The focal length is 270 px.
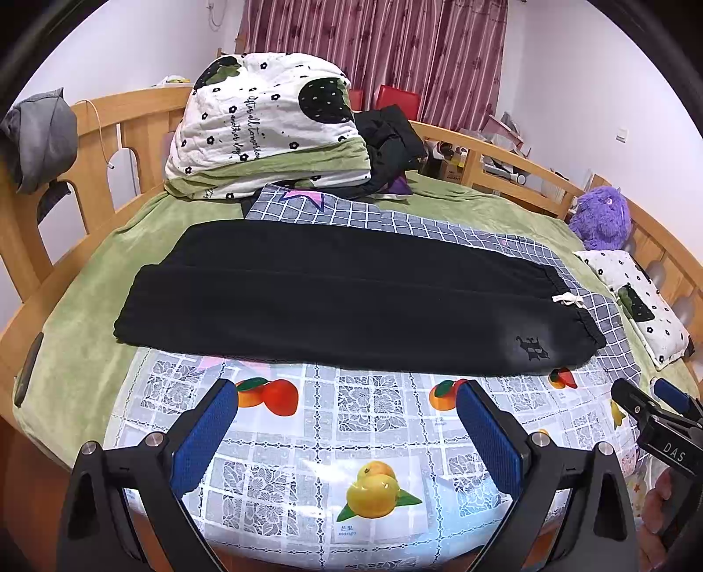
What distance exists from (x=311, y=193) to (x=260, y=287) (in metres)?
0.393

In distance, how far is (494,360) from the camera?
365 mm

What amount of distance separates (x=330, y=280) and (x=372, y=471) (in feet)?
0.938

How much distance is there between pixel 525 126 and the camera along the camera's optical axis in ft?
5.121

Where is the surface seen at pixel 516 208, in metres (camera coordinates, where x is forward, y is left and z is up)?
(1.022, -0.786, 0.452)

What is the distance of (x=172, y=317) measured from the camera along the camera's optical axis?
33.6cm

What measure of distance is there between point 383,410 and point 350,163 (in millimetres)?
634

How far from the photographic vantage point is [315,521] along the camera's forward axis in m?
0.198

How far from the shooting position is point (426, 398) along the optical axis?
0.321m

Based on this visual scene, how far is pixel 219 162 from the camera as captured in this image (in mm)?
636

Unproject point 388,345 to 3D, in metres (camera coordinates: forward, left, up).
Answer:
(0.365, -0.056, -0.053)

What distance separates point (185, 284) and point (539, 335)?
61.9 cm

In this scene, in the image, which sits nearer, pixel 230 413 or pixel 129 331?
pixel 230 413

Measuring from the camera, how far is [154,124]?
0.533 m

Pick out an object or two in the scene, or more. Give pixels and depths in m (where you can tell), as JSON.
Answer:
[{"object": "glossy fruit-print tablecloth", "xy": [352, 423], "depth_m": 0.285}, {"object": "folded floral quilt", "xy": [264, 128], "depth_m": 0.593}, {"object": "green blanket", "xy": [84, 308]}, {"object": "black pants", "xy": [343, 304], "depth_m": 0.399}]

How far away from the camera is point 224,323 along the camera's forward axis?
0.348 m

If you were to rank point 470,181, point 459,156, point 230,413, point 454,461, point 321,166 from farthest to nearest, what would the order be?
point 459,156 > point 470,181 > point 321,166 > point 454,461 > point 230,413

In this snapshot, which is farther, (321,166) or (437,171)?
(437,171)
